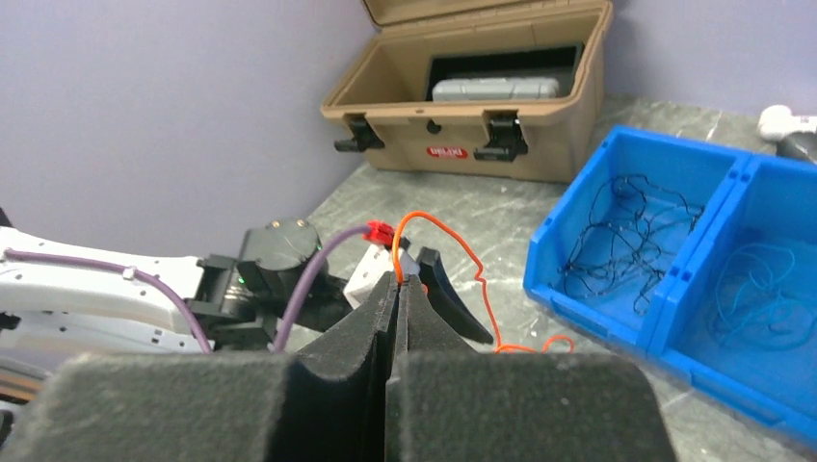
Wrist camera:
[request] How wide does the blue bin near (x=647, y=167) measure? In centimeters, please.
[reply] Roughly 15 centimetres.
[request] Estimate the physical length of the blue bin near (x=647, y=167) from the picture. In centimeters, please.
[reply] Roughly 25 centimetres.
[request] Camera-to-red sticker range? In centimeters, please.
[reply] Roughly 71 centimetres.
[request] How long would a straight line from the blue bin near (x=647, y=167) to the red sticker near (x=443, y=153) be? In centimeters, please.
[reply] Roughly 31 centimetres.
